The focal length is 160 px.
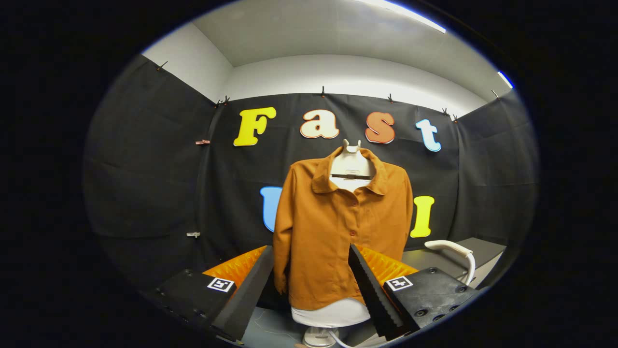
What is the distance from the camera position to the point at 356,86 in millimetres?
991

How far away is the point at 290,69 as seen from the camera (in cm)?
103.7

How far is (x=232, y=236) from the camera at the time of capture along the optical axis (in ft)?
2.755

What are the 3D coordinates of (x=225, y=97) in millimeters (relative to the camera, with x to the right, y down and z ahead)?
(-721, -789, 987)

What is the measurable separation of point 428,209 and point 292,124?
43.52 inches

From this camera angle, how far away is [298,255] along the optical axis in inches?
16.09

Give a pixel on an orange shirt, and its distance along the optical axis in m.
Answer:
[333,227], 0.426 m

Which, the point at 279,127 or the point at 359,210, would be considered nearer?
the point at 359,210

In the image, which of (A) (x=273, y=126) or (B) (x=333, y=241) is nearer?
(B) (x=333, y=241)

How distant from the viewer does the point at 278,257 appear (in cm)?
41.5

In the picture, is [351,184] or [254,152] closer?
[351,184]

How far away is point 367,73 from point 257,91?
3.120 feet

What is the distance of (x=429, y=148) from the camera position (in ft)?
2.794

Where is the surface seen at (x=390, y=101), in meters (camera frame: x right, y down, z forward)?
(0.582, -0.676, 0.929)

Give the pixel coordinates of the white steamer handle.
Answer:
(454,251)

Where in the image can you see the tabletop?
[483, 251]

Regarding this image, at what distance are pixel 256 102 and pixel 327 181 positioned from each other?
93.6 cm

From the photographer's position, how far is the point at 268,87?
1.008 metres

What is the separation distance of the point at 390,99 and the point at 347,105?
369 millimetres

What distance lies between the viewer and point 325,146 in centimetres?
92.1
